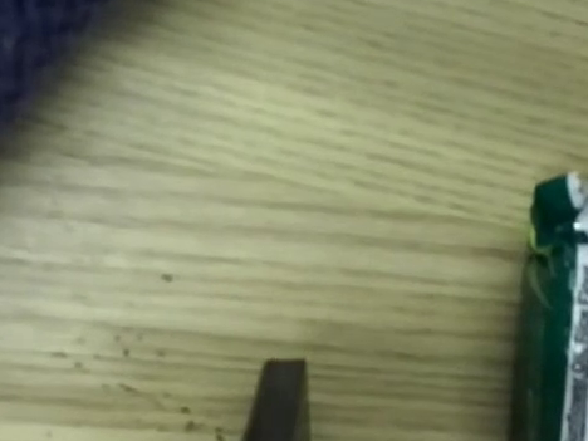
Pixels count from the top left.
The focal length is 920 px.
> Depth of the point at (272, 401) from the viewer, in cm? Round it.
14 cm
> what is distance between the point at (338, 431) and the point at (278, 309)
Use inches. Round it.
1 in
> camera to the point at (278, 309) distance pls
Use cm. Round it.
17 cm
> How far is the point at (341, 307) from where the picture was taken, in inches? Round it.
7 in
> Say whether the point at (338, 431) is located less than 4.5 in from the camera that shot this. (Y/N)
N
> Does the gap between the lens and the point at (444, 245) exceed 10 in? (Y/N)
N
